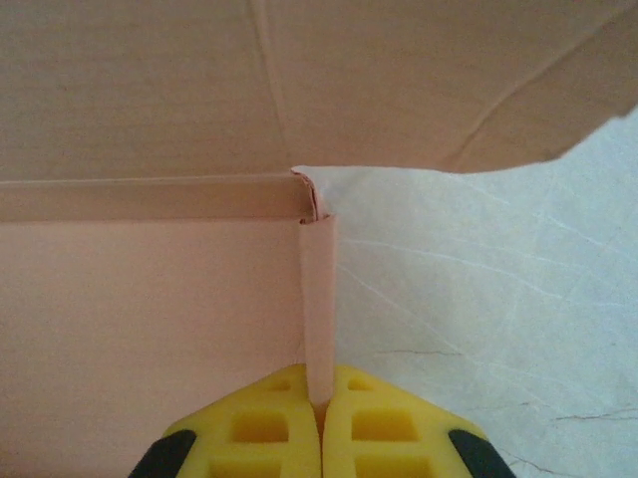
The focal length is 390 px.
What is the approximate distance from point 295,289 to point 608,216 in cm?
8.7

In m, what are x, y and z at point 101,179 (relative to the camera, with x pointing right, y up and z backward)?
(-0.063, 0.018, -0.115)

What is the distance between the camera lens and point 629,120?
3.97 inches

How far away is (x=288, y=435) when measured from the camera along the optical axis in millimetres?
66

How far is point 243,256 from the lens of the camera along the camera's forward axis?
0.114 m

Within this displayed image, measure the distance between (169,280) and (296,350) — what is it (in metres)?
0.043

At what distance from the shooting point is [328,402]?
0.238ft

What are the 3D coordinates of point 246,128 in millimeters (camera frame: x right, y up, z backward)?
(-19, 31, -109)

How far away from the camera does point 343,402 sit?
72 millimetres

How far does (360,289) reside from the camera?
0.113 m

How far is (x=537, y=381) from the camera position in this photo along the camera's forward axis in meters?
0.110

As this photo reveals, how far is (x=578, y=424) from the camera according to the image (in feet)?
0.362

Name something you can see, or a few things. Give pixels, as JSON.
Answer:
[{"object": "broad creased panel", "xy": [399, 80]}]

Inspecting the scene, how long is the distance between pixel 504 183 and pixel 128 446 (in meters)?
0.140

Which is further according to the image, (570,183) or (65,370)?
(65,370)

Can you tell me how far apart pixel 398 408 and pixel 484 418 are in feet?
0.194
